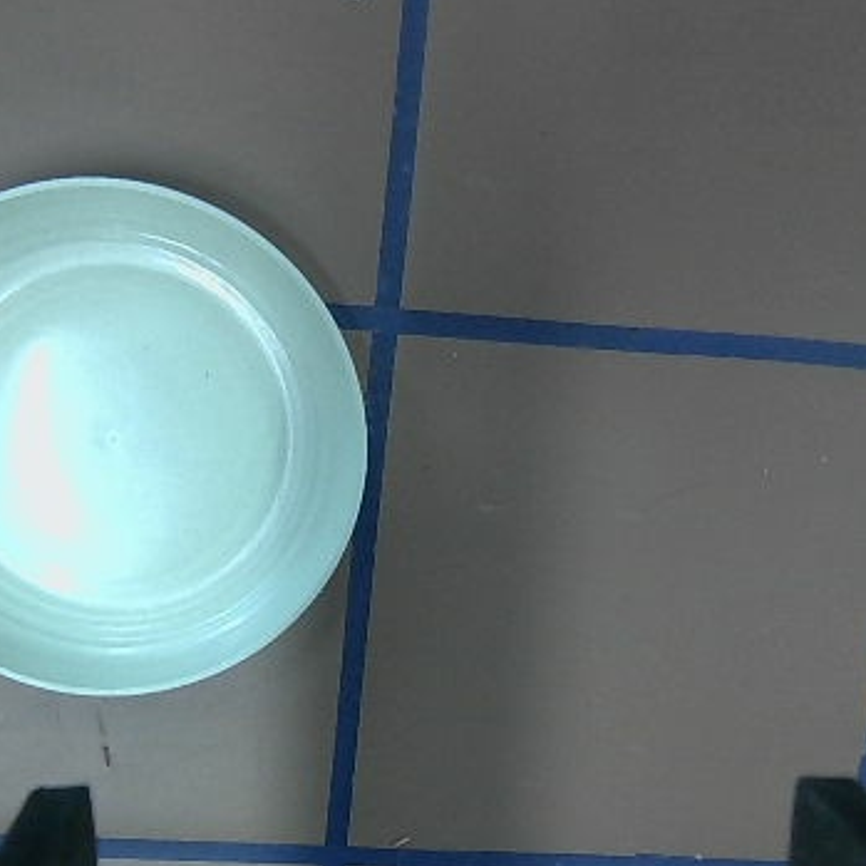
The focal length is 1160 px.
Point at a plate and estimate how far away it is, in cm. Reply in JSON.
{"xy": [98, 415], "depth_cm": 45.4}
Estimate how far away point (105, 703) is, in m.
0.492
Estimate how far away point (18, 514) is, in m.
0.461
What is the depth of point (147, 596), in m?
0.472
